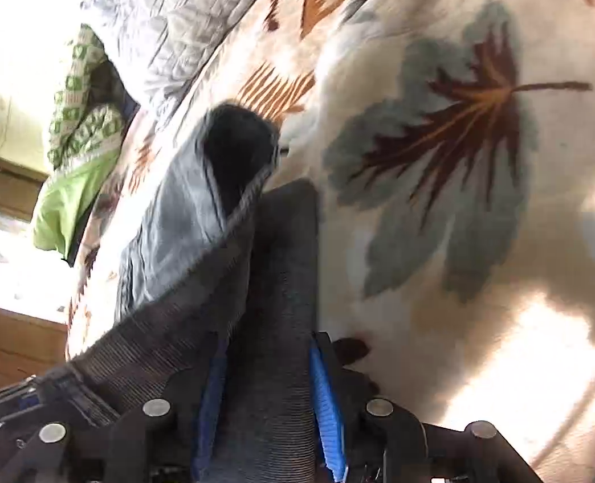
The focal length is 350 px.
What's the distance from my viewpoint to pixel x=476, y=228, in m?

About 0.131 metres.

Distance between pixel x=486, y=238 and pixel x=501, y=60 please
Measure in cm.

About 9.4 centimetres.

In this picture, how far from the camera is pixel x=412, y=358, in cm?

About 13.5 centimetres.

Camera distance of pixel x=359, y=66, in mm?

About 178 millimetres.

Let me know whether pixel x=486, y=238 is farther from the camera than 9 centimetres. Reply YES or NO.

YES.

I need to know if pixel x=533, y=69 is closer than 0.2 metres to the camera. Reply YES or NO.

YES.

